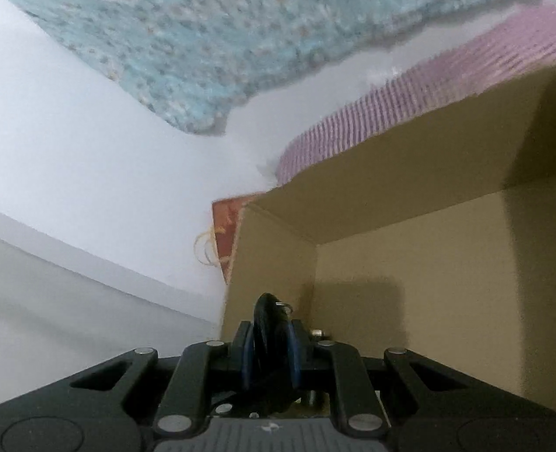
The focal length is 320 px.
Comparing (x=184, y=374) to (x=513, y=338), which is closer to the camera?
(x=184, y=374)

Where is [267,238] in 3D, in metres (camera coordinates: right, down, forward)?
(-0.010, 0.012, 0.328)

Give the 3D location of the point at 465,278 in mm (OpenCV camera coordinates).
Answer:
(152, 40, 230)

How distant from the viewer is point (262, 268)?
314mm

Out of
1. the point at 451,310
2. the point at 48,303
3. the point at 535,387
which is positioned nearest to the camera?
the point at 535,387

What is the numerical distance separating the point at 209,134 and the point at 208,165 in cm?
13.0

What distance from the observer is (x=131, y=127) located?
2.947ft

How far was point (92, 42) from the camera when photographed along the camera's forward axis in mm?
769

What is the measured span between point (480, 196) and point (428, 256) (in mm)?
72

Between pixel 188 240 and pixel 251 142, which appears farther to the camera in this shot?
pixel 251 142

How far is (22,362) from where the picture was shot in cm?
75.0

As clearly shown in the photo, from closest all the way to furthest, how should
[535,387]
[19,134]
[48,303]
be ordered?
[535,387] → [19,134] → [48,303]

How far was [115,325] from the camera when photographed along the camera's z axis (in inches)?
38.98

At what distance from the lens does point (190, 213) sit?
947 millimetres

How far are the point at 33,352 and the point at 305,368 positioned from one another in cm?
112.6

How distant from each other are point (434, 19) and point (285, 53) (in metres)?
0.414

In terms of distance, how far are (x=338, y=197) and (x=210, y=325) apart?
1.059 m

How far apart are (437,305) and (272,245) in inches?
6.67

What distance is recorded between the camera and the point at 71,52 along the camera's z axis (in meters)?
0.792

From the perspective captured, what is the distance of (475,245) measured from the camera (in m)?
0.234

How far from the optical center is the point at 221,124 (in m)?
1.086

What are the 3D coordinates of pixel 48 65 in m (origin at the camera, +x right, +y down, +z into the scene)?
(-0.691, -0.508, 0.727)

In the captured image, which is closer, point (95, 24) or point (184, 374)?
point (184, 374)
